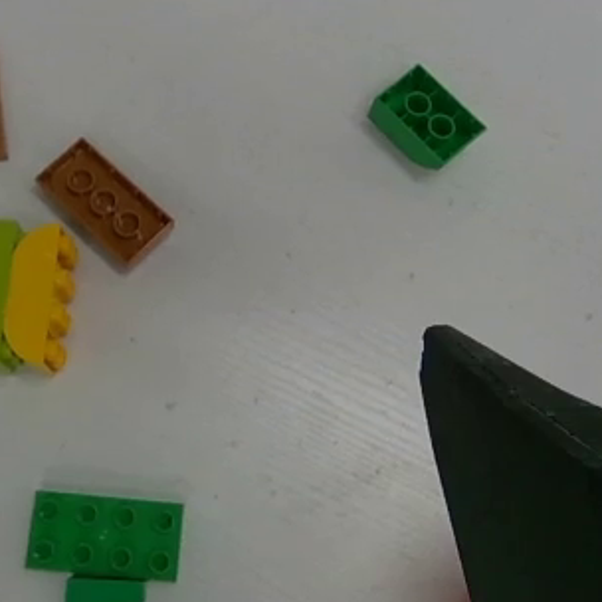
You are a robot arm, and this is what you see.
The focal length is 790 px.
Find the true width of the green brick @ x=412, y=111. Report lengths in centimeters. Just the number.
4.7
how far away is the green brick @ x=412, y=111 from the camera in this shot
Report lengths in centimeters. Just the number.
39.3
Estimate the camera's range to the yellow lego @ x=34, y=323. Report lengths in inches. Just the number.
13.0
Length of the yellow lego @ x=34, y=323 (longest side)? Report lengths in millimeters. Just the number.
61
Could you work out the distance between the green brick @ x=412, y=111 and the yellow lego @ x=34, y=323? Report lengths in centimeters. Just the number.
21.1
